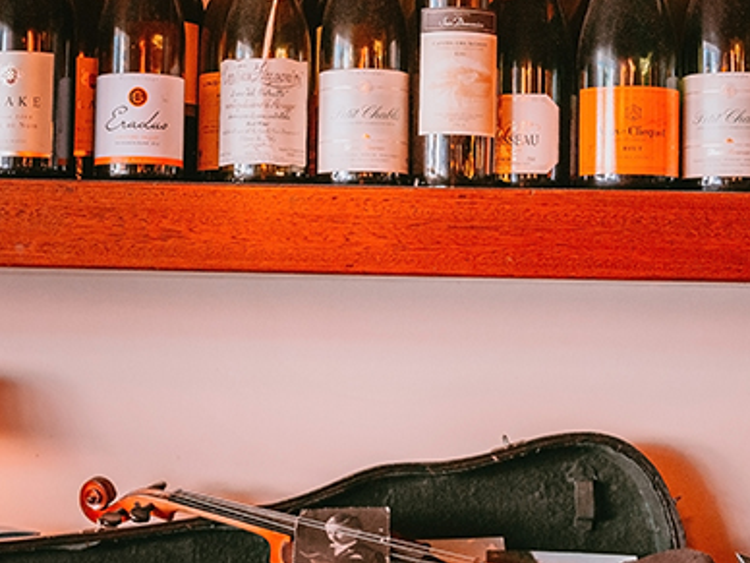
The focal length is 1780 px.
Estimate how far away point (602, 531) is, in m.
1.757
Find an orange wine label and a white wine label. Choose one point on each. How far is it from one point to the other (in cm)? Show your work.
Orange wine label: at (631, 130), depth ≈ 163.5 cm
White wine label: at (457, 72), depth ≈ 163.3 cm
Offset in the image plane ≈ 16.8 cm
Depth offset = 163.5 - 163.3 = 0.2 cm
Total distance = √(offset in the image plane² + depth offset²) = √(16.8² + 0.2²) = 16.8 cm
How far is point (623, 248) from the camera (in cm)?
160.6
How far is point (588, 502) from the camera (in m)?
1.747
